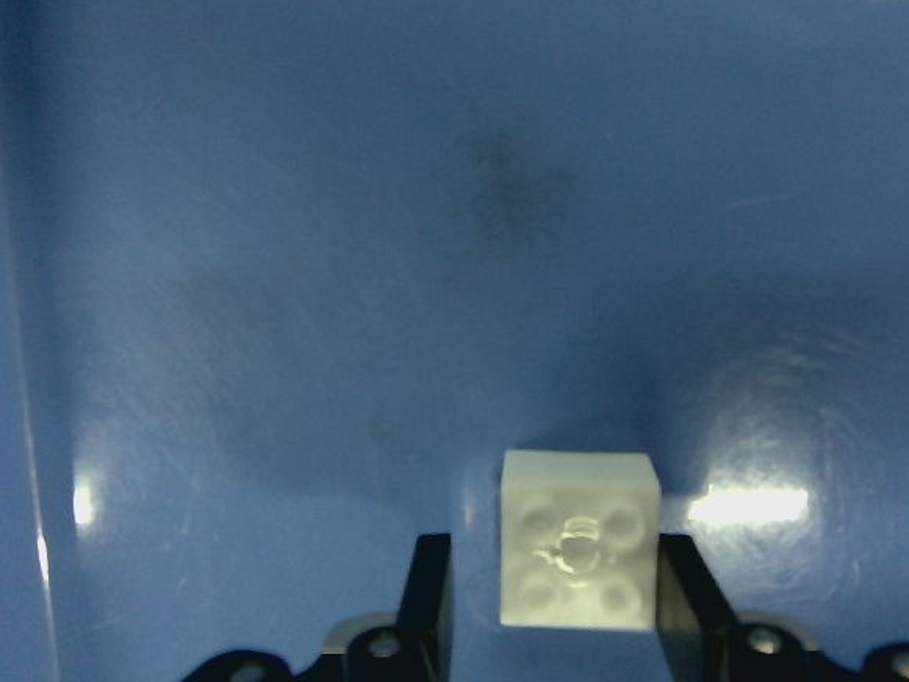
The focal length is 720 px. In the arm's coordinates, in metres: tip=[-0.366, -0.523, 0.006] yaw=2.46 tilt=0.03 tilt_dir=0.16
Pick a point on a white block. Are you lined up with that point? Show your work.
White block: pixel (576, 559)
Going straight down, the gripper lands at: (560, 569)
Offset right in the picture: about 0.002 m
Offset up in the picture: about 0.010 m
Picture right, in the arm's axes = (cos(yaw), sin(yaw)) = (cos(2.46), sin(2.46)) = (-0.777, 0.630)
Picture up, in the arm's axes = (-sin(yaw), cos(yaw)) = (-0.630, -0.777)
Move = offset right * picture right + offset up * picture up = 0.002 * (-0.777, 0.630) + 0.010 * (-0.630, -0.777) = (-0.008, -0.007) m
Target = tip + move = (-0.366, -0.523) + (-0.008, -0.007) = (-0.374, -0.530) m
Length of the move = sqrt((-0.008)^2 + (-0.007)^2) = 0.011 m
Lined up (within 0.02 m)? 0.011 < 0.02, so yes
